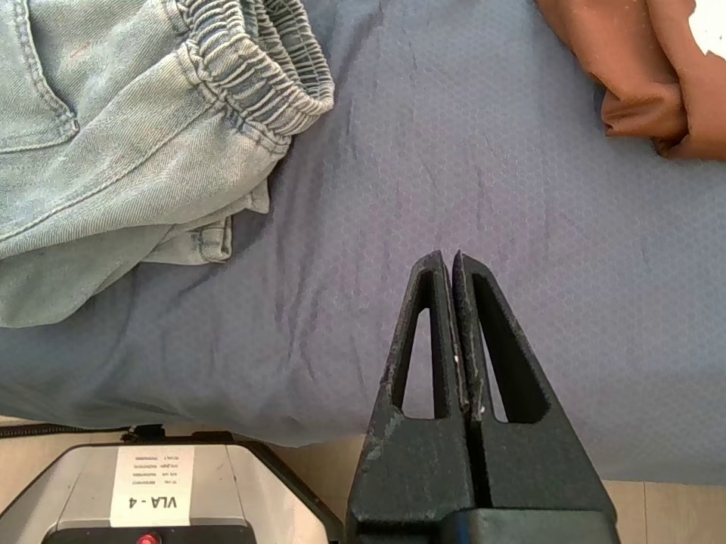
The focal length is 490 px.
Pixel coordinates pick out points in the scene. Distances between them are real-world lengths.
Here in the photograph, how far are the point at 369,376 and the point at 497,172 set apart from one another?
0.152 metres

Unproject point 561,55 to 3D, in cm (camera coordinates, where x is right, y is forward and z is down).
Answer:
(13.3, 30.8, -14.5)

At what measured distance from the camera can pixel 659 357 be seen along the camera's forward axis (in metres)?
0.264

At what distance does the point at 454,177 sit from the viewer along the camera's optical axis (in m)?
0.302

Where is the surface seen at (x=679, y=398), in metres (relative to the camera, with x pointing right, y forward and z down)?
(0.184, 0.260, 0.074)

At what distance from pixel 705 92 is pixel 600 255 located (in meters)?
0.110

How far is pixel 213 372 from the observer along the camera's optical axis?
32.8cm

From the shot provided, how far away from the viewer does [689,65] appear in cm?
25.4

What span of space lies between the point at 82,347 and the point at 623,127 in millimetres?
387

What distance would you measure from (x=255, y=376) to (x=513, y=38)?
284 millimetres

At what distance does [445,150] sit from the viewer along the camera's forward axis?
12.07 inches

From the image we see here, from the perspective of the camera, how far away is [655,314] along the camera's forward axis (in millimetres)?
267

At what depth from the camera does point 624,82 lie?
0.273 metres

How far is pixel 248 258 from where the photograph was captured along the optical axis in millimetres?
323

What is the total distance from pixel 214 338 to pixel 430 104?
0.211m

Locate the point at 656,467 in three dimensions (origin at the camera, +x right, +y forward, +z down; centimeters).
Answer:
(17.6, 27.0, 11.8)

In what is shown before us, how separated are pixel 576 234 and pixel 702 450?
145 mm

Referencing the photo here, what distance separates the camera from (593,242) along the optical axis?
28.0 centimetres
